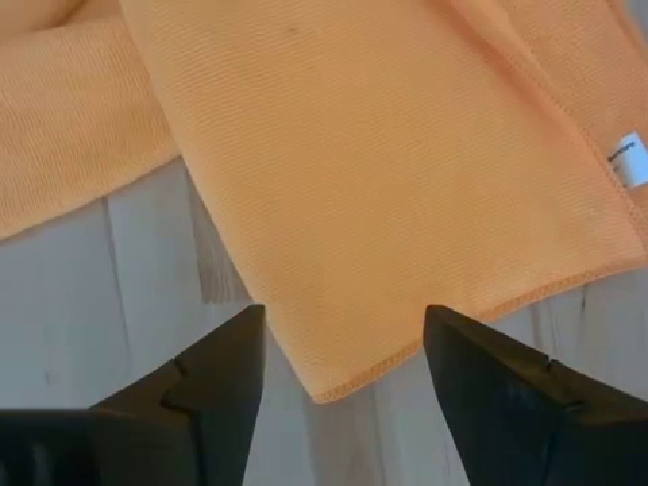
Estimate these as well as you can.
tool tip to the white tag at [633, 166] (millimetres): 167
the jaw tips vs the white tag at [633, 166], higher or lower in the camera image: lower
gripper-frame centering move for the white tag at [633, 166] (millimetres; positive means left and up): [-135, 21]
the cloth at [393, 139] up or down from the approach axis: up
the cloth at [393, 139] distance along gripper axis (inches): 4.1
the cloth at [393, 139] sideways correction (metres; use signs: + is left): -0.029
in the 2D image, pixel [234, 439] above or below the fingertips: below
